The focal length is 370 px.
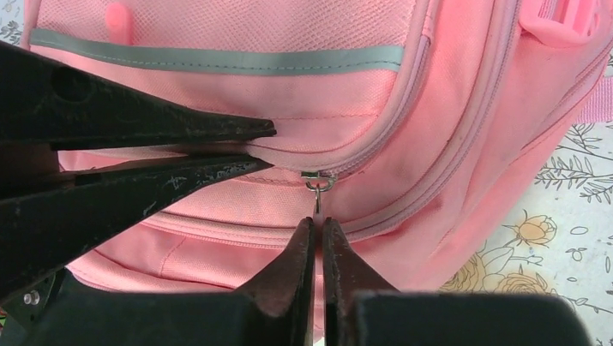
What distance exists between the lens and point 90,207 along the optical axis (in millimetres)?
91

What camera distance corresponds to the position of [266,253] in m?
0.172

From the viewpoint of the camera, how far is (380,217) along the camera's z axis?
152 millimetres

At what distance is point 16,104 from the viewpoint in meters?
0.076

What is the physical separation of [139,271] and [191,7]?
126 mm

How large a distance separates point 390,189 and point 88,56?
14.1 centimetres

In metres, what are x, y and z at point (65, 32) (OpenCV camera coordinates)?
(-0.106, -0.062, 0.169)

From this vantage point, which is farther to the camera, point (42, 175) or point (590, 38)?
point (590, 38)

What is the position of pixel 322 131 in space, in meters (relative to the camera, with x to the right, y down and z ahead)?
(0.007, -0.016, 0.144)

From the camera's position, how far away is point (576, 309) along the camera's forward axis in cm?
19.4

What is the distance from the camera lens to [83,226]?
3.55 inches

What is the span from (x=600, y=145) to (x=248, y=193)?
19.3cm

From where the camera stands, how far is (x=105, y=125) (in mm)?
94

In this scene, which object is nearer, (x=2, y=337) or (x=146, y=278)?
(x=146, y=278)

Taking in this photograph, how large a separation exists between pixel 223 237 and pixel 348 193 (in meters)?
0.060

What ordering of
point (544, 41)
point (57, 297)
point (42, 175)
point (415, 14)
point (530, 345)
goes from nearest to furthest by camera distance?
1. point (530, 345)
2. point (42, 175)
3. point (415, 14)
4. point (544, 41)
5. point (57, 297)

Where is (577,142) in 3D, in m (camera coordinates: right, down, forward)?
(0.154, -0.017, 0.202)

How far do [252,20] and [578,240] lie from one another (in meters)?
0.204

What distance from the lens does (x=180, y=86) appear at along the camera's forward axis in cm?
15.8

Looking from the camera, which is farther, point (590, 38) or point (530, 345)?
point (590, 38)

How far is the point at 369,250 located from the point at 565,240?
0.125 m

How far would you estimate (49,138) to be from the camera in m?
0.082

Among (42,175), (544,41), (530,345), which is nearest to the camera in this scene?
(530,345)
